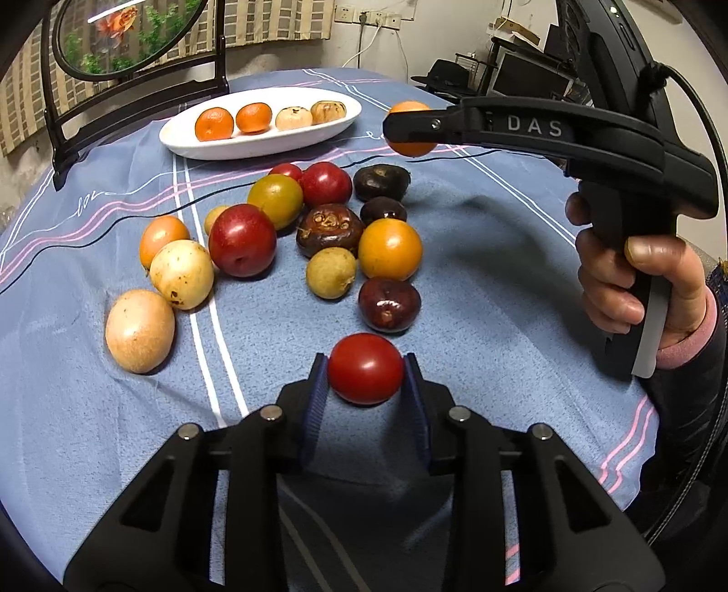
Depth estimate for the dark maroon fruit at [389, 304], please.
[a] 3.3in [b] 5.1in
b

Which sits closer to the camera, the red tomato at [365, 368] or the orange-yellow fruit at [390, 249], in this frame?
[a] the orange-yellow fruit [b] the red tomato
b

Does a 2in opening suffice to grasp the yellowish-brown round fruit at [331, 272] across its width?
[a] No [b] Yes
b

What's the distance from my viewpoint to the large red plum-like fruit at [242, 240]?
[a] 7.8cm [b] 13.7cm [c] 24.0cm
b

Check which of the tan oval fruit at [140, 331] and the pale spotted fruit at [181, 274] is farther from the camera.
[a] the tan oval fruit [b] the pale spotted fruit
b

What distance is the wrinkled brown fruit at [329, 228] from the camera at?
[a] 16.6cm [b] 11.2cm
a

